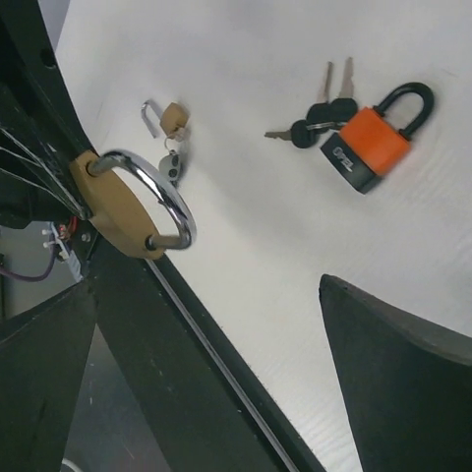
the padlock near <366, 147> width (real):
4.1cm.
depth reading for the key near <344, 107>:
27.6cm.
